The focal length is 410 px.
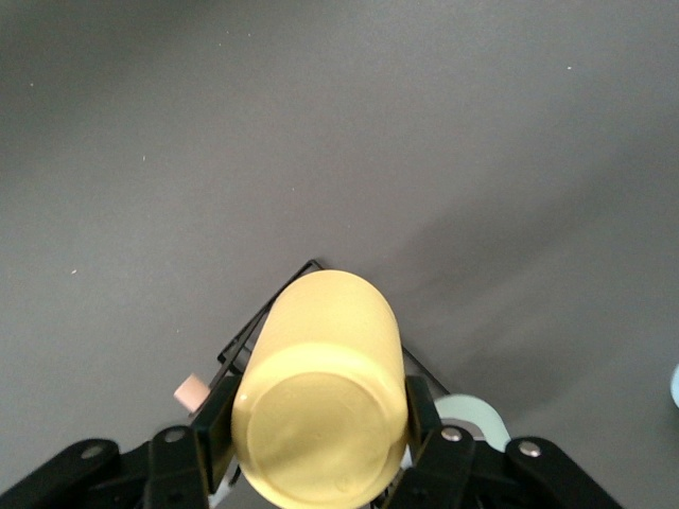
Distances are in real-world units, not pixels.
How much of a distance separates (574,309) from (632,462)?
17.5 cm

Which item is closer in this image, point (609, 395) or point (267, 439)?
point (267, 439)

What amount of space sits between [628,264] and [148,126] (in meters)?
0.453

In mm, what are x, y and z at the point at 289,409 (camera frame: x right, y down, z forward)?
(-17, 48, 127)

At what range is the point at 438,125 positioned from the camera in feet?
1.173

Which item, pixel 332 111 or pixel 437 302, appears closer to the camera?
pixel 332 111

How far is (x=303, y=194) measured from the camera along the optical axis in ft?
1.209

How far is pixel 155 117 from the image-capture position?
0.359 m

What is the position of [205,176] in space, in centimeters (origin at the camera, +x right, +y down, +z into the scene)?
(-12.3, -7.1, 36.7)

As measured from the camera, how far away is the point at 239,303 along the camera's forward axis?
385 millimetres

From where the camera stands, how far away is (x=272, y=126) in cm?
35.9

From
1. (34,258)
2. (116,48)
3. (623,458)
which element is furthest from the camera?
(623,458)

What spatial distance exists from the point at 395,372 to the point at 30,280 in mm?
398

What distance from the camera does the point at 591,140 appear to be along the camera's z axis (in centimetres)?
35.9

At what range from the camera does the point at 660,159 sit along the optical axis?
361 millimetres

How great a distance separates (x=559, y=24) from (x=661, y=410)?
14.74 inches

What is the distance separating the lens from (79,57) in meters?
0.351

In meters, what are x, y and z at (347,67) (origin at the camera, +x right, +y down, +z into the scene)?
(0.004, -0.162, 0.351)

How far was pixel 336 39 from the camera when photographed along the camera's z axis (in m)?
0.347

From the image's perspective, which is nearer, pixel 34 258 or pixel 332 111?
pixel 332 111

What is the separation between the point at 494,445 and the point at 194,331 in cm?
27.5

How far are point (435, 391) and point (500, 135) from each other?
0.245m

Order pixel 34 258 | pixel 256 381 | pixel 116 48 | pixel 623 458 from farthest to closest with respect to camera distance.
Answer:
pixel 623 458, pixel 34 258, pixel 116 48, pixel 256 381
